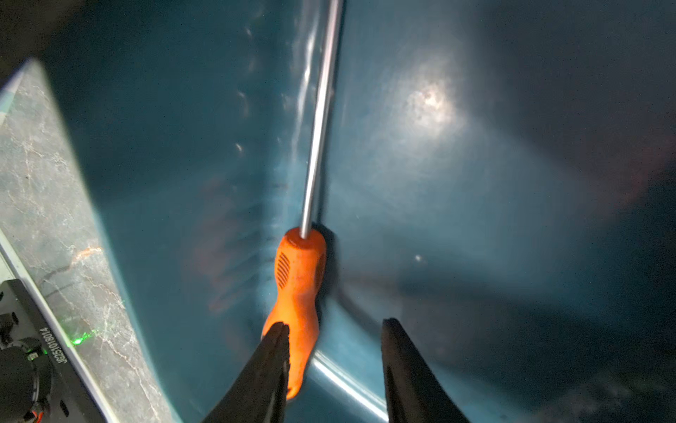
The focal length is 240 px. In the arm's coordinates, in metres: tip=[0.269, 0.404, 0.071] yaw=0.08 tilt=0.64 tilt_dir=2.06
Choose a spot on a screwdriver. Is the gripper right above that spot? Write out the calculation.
Screwdriver: at (298, 293)
Going straight down, the gripper lands at: (346, 322)
Error right in the picture ≈ -0.019 m
Error up in the picture ≈ 0.015 m
Picture right, in the arm's axes = (cos(yaw), sin(yaw)) = (cos(0.08), sin(0.08)) = (0.997, 0.080)
Picture up, in the arm's axes = (-sin(yaw), cos(yaw)) = (-0.080, 0.997)
Move = error right × picture right + error up × picture up = -0.019 × (0.997, 0.080) + 0.015 × (-0.080, 0.997) = (-0.020, 0.013) m
Target = tip + move = (0.269, 0.404) + (-0.020, 0.013) = (0.249, 0.417) m
Distance to move = √((-0.020)² + 0.013²) = 0.024 m
Lined up (within 0.02 m)? 0.024 ≥ 0.02, so no
